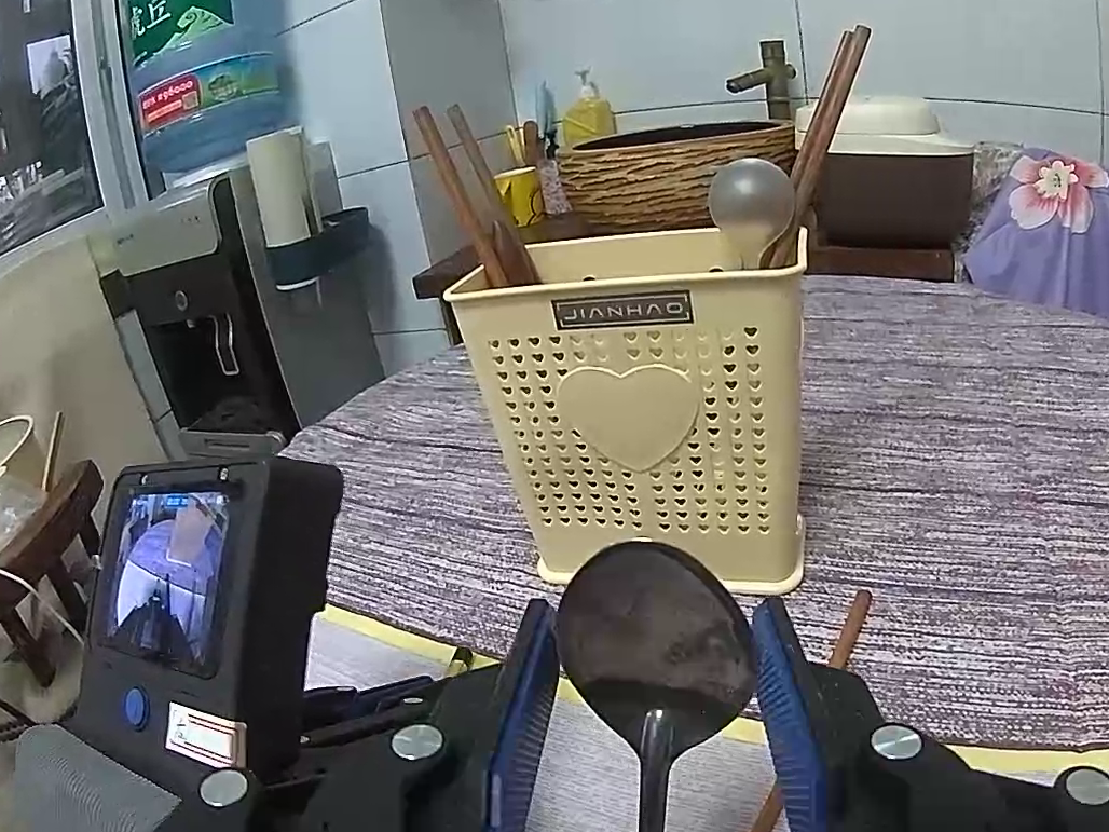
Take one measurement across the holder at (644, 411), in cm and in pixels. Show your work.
Real size ≈ 13.1 cm
Edge pixels: (486, 408), (798, 411)
Apparent size = √((798 − 486)² + (411 − 408)²) = 312 px
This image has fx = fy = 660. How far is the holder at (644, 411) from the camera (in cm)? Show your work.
Depth = focal length × real size / apparent size = 660 × 13.1 / 312 = 27.7 cm
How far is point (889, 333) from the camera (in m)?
0.532
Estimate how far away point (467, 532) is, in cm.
37.7
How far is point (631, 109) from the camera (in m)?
1.192
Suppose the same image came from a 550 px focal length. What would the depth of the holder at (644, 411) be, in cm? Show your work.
Depth = focal length × real size / apparent size = 550 × 13.1 / 312 = 23.1 cm
